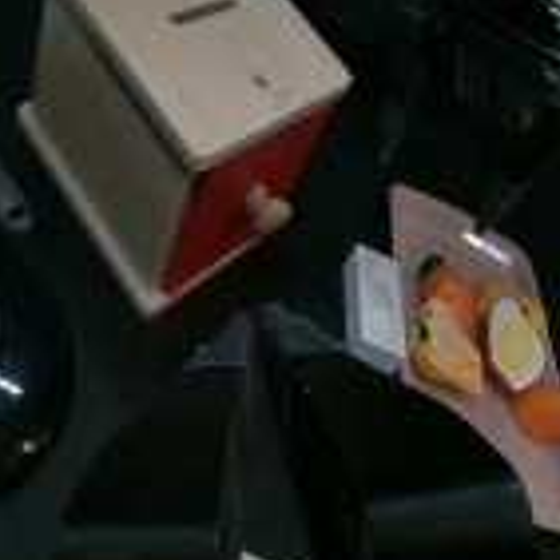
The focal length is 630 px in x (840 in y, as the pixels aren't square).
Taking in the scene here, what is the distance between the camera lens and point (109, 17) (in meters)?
0.30

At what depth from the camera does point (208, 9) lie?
33.9 centimetres

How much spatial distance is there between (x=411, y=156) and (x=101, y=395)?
321 mm

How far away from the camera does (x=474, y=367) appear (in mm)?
408

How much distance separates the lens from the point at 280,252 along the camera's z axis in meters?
0.41

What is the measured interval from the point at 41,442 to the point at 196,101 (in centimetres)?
13.7

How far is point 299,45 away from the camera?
1.167 feet

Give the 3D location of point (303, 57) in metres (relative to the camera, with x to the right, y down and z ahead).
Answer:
(0.013, -0.095, 0.352)

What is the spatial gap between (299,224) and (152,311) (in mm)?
131

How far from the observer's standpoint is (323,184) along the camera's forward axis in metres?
0.46

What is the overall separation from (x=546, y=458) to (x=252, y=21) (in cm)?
28.2

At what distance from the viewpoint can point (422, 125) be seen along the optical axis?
1.845 feet

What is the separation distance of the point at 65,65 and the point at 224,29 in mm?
86

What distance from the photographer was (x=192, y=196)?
0.30 meters

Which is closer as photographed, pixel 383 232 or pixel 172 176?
pixel 172 176

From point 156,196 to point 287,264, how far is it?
12.2 centimetres

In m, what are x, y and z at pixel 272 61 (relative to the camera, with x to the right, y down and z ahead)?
(-0.005, -0.090, 0.336)

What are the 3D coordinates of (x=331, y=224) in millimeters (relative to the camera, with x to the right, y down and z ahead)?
(36, -30, 445)

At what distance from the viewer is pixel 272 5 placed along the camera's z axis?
1.199 ft

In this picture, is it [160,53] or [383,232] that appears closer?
[160,53]
